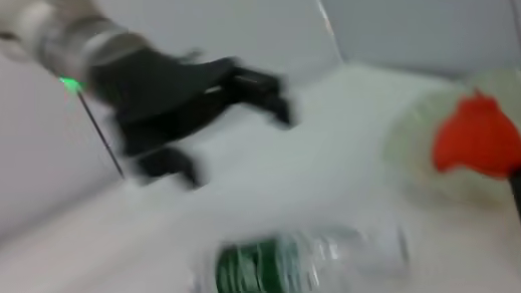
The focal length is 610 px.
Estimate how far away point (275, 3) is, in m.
0.982
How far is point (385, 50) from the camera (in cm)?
94.3
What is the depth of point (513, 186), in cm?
38.3
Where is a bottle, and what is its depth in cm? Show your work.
Position in the image: (319, 267)
Endpoints: (197, 266), (408, 266)
Size in pixels = 408 - 197 = 211 px
Actual size ≈ 17.2 cm
Depth = focal length × actual size / size in pixels = 610 × 17.2 / 211 = 49.7 cm
